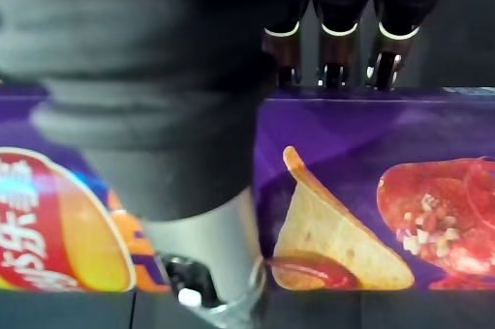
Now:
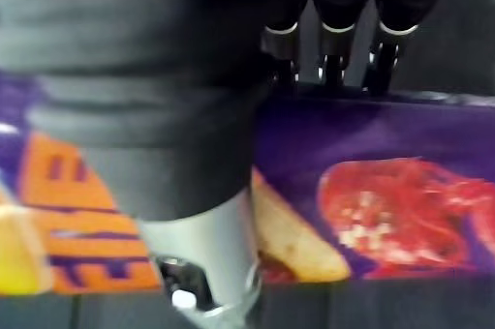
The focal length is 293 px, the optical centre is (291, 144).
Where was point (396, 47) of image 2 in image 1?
on the gripper
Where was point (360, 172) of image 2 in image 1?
moved
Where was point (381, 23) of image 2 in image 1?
on the gripper
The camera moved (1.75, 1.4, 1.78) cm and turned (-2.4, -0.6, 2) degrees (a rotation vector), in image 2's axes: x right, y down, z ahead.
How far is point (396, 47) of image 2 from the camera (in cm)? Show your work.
Match in image 1: it moves with the camera, so can't triangulate
Depth by eye ~ 11.0 cm
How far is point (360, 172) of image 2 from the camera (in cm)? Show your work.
Match in image 1: it moved, so can't triangulate
Depth by eye ~ 9.5 cm
